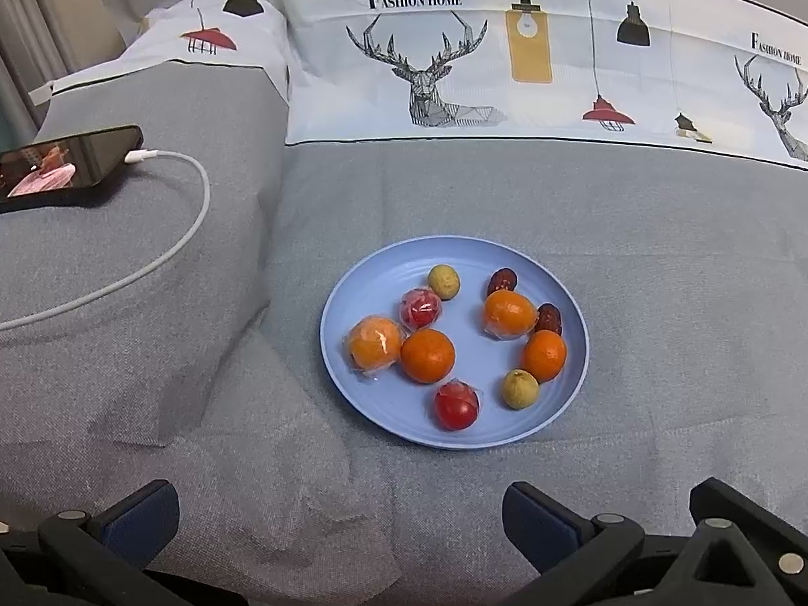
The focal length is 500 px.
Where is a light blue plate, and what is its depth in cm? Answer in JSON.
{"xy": [493, 434], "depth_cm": 32.3}
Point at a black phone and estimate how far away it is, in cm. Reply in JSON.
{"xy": [47, 173], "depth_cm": 28.2}
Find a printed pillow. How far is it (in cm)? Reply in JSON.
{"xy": [493, 51], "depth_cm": 56.3}
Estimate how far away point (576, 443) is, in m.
0.31
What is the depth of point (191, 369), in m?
0.27
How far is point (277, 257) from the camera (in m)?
0.45
